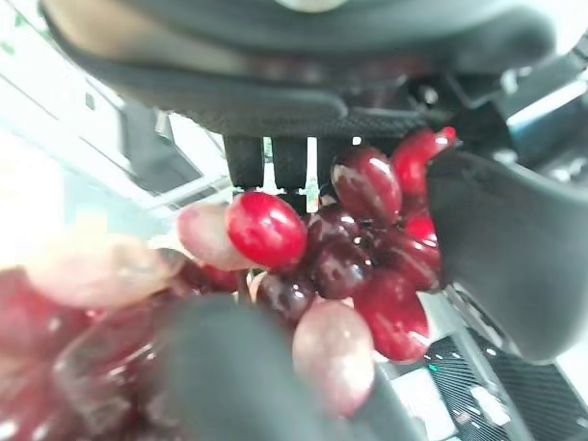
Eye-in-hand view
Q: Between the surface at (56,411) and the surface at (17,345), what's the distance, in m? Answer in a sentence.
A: Measured point to point, the surface at (56,411) and the surface at (17,345) are 0.019 metres apart.
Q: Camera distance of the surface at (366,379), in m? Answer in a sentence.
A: Measured from the camera, the surface at (366,379) is 0.078 metres away.
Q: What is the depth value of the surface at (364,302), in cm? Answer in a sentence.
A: Looking through the camera, the surface at (364,302) is about 9.0 centimetres away.
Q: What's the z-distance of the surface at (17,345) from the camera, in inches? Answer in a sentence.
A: Measured from the camera, the surface at (17,345) is 2.9 inches away.
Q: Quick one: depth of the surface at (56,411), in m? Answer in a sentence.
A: In this image, the depth of the surface at (56,411) is roughly 0.073 metres.
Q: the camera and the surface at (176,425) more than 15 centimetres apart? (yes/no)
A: no
